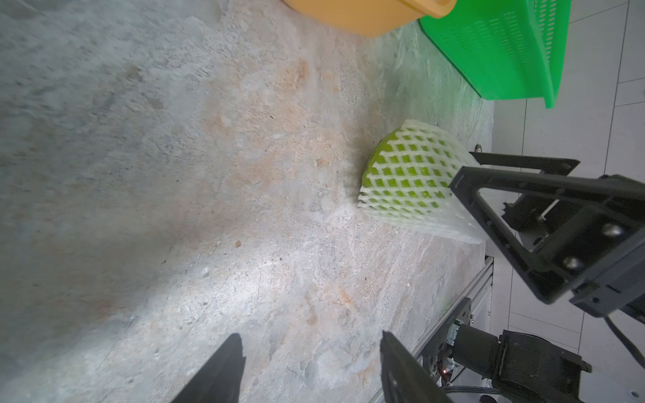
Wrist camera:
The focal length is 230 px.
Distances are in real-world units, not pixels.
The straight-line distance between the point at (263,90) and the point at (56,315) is 143 millimeters.
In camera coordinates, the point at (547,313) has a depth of 541 millimeters.
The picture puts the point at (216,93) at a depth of 126 millimeters.
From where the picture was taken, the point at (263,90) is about 145 millimeters away.
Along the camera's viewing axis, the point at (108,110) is 96 millimeters out.
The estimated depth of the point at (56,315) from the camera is 86 millimeters.
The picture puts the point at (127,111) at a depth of 100 millimeters.
